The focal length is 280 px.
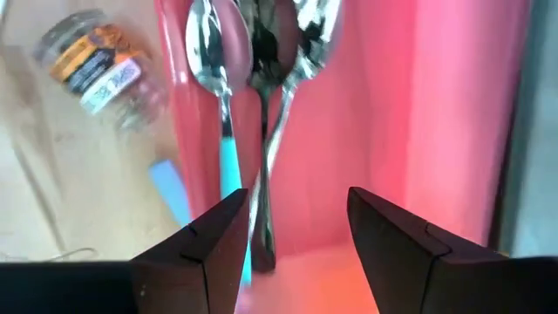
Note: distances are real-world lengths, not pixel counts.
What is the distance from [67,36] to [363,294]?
0.767ft

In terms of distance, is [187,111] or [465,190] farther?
[465,190]

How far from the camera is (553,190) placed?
0.278 metres

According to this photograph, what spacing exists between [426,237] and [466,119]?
8.23 inches

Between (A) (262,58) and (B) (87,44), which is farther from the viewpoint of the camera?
(A) (262,58)

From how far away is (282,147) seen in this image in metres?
0.209

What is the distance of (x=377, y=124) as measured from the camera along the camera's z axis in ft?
0.740

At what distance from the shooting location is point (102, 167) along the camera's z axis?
0.595 ft

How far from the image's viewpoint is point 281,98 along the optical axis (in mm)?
190

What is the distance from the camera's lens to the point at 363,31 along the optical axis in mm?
202

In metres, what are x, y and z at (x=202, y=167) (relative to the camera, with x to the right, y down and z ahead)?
(-0.052, 0.009, 0.196)

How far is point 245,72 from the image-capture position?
17.3cm

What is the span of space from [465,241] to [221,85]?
148mm

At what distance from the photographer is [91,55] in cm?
13.0

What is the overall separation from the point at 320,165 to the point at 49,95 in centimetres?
18.1

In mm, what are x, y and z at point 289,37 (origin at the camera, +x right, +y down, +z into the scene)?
(6, -68, 165)

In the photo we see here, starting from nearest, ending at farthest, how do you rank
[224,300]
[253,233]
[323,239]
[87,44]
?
[224,300]
[87,44]
[253,233]
[323,239]

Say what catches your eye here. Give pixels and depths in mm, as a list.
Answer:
- small jar (96, 64): 131 mm
